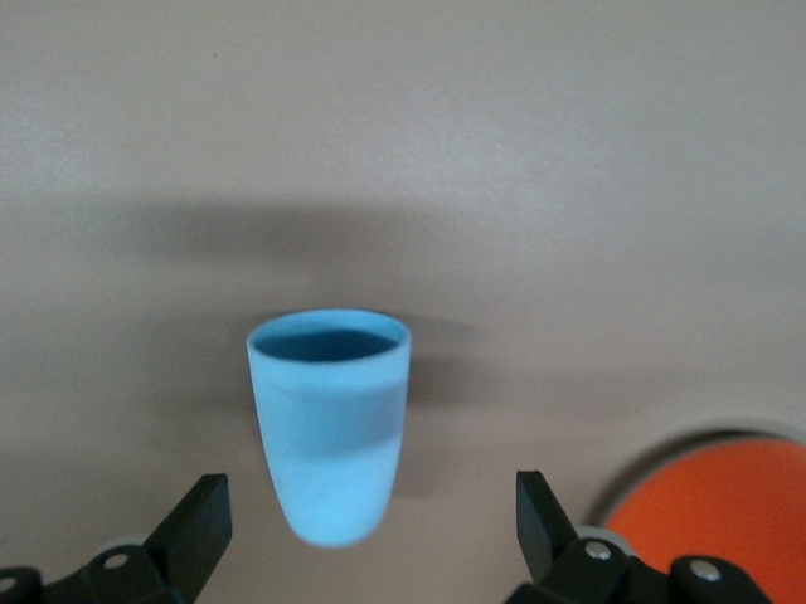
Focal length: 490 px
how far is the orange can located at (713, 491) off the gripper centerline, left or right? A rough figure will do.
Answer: right 17 centimeters
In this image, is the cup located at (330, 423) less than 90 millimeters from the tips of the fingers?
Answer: yes
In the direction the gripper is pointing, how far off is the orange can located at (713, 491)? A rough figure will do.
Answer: 8 centimeters
